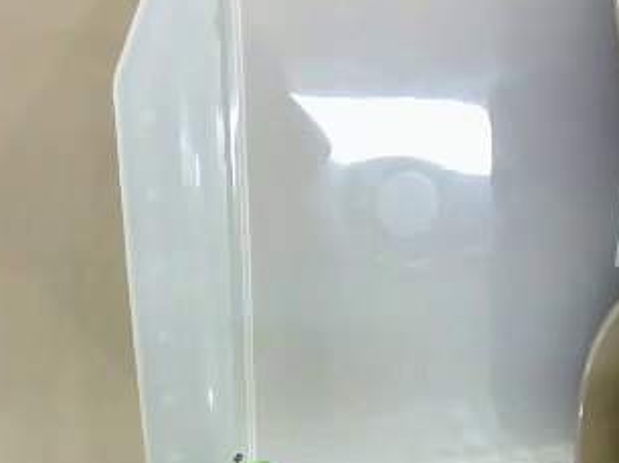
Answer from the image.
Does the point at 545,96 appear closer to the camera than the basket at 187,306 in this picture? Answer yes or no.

No.

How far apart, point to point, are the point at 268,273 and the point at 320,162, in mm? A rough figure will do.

Around 31 millimetres, point to point.

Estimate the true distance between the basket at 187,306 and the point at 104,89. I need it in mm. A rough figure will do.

~99 millimetres

